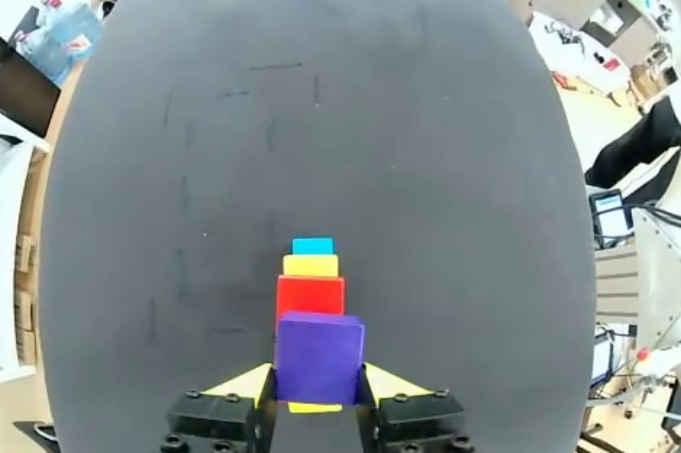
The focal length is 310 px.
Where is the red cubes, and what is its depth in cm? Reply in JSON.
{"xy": [312, 293], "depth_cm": 13.8}
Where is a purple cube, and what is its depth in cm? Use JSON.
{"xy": [318, 353], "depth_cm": 10.8}
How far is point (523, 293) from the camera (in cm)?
25.6
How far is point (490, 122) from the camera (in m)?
0.276
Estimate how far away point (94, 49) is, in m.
0.297
